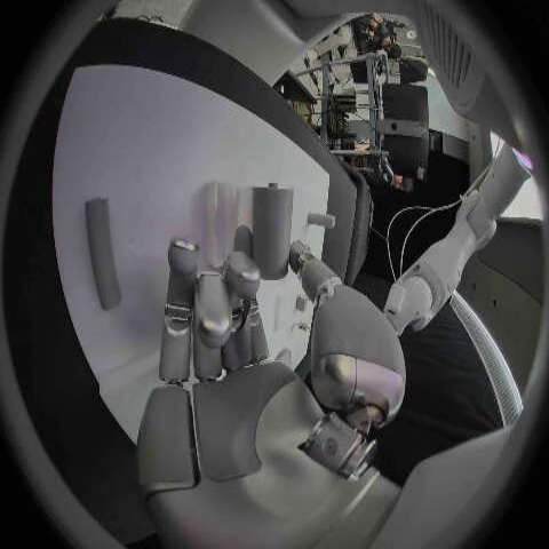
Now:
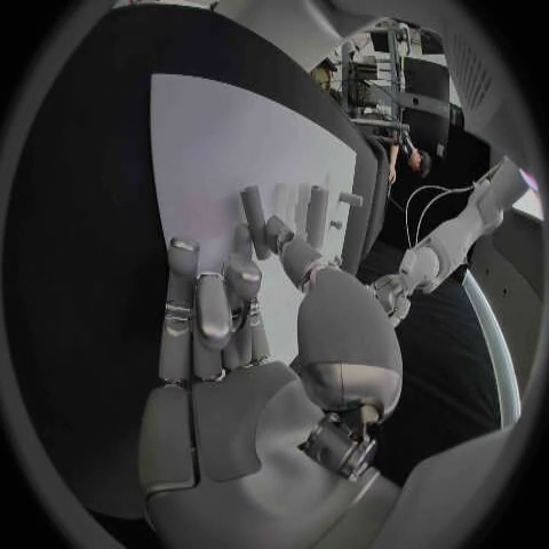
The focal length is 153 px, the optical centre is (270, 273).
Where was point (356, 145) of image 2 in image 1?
[328, 166]
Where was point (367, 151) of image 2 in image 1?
[343, 175]
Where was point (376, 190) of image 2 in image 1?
[357, 218]
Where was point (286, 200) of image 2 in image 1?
[216, 221]
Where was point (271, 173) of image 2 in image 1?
[189, 182]
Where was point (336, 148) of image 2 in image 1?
[301, 161]
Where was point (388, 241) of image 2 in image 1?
[371, 272]
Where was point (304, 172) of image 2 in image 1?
[248, 184]
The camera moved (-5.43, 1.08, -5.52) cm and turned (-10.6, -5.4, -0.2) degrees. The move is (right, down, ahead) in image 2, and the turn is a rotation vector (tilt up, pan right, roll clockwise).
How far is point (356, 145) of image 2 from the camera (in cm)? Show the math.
Same point in image 1: (328, 166)
Lens distortion: too large to triangulate
Estimated depth ≈ 29.7 cm
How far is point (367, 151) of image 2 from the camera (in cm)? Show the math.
Same point in image 1: (343, 175)
Lens distortion: too large to triangulate
Estimated depth ≈ 38.1 cm
